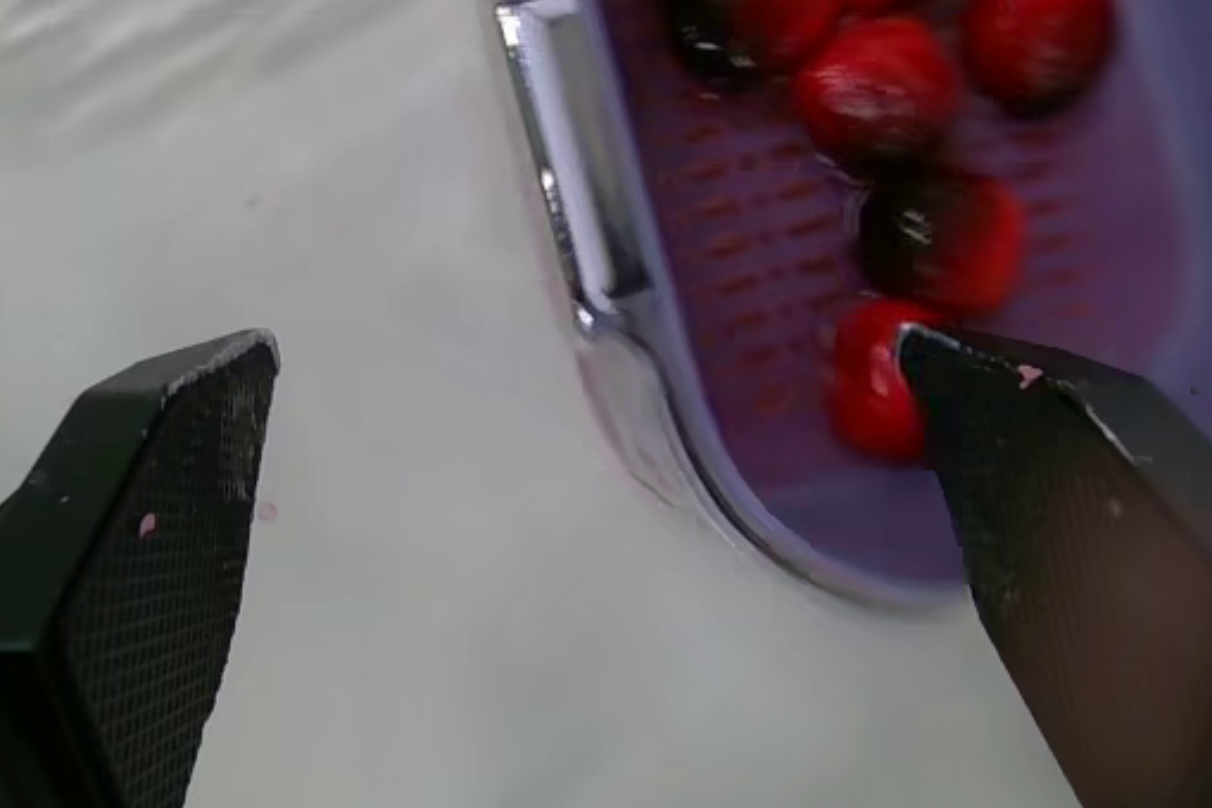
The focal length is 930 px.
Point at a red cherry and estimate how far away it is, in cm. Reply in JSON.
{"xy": [1037, 29], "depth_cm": 18.3}
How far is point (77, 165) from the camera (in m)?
0.171
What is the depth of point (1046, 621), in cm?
7.4
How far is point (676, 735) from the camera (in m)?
0.176
